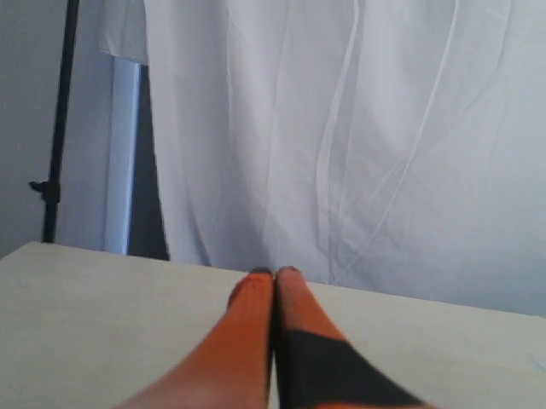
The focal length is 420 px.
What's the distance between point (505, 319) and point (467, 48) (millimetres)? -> 435
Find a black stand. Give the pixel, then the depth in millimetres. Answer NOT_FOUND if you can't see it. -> (54, 188), 779 mm
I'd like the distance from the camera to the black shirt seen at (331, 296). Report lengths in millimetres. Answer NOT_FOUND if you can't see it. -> NOT_FOUND
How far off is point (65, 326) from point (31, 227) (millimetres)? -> 364
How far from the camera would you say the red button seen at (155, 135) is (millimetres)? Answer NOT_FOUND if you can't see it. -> NOT_FOUND
